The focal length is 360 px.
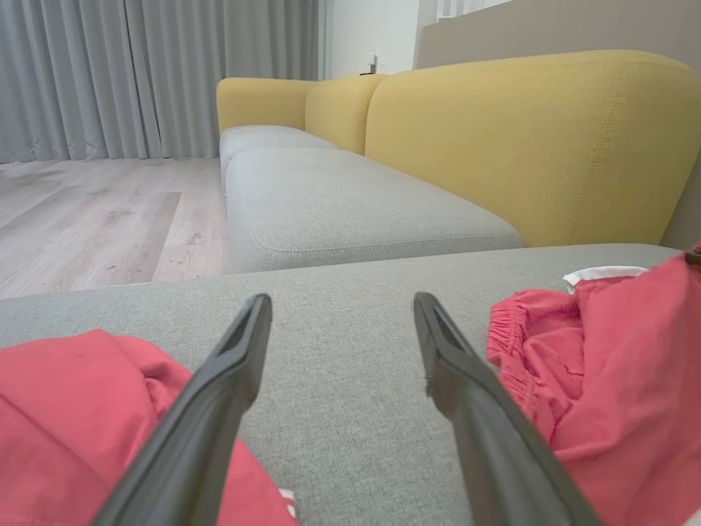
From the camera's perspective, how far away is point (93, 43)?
2.728 meters

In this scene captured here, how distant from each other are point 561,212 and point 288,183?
0.596 metres

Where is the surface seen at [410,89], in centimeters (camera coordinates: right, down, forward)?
(20.4, -59.6, 125.1)

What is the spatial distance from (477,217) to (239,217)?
50.6 cm

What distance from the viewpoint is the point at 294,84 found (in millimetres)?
2598

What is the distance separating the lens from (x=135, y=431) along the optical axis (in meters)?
0.147

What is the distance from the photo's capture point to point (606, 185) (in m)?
0.671

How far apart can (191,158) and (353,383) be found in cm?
346.4

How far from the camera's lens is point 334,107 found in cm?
193.2

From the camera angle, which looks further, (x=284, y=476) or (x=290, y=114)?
(x=290, y=114)

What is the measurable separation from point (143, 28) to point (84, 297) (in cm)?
340.7

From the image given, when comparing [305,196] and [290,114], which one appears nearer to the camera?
[305,196]

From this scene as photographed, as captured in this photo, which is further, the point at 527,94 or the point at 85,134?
the point at 85,134

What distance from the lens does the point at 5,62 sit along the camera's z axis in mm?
2567

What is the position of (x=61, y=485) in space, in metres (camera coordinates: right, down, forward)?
(-0.119, 0.091, 0.134)

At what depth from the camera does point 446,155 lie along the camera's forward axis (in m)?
1.043

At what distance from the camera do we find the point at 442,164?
106.5 cm

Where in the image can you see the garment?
(642,365)
